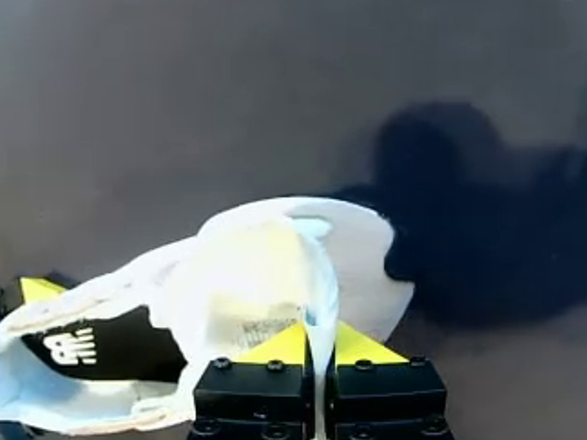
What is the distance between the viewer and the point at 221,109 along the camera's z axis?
0.732 feet

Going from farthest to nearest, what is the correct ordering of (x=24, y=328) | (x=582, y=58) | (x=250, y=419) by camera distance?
1. (x=24, y=328)
2. (x=582, y=58)
3. (x=250, y=419)

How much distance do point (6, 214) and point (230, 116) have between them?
24.8 centimetres

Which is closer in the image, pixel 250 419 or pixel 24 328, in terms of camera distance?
pixel 250 419

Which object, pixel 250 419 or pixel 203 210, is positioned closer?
pixel 250 419

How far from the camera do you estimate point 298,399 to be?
0.08 metres

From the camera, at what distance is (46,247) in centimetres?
27.2

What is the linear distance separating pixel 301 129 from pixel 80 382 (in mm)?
237

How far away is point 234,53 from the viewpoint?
218mm

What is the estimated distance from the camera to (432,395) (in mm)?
78

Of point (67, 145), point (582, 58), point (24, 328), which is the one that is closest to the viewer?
point (582, 58)

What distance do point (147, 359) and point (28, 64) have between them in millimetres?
273

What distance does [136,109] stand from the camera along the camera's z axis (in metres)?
0.24

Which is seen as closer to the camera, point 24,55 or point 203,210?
point 203,210

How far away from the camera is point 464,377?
0.672ft

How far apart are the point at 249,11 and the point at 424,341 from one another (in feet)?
0.75

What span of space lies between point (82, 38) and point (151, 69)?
0.276 ft

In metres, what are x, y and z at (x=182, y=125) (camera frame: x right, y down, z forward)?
(-0.072, -0.058, 0.230)

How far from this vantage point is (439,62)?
0.19 m

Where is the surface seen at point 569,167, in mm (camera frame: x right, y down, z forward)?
(160, -27, 178)

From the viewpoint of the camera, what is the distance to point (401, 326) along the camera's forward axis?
21.1cm

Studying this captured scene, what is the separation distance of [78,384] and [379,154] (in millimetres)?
261

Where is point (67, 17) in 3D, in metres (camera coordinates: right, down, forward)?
(-0.196, -0.164, 0.248)
